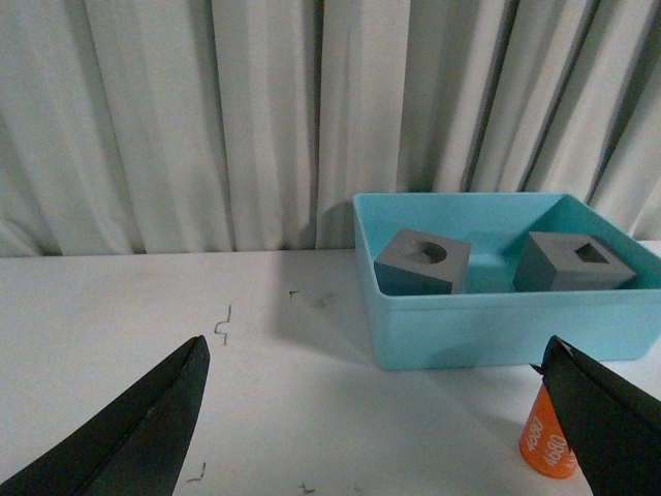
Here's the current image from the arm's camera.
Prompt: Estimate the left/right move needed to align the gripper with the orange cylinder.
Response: right: 6.6 inches

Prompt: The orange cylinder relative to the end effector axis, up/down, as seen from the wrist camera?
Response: down: 9.2 inches

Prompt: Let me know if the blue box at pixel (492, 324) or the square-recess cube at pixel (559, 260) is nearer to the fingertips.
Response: the blue box

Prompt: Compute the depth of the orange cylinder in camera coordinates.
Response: 12.7 inches

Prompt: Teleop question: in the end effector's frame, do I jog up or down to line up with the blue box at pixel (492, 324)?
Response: down

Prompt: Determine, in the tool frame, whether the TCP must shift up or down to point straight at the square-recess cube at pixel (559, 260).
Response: down

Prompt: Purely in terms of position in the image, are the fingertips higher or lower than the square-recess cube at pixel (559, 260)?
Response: lower

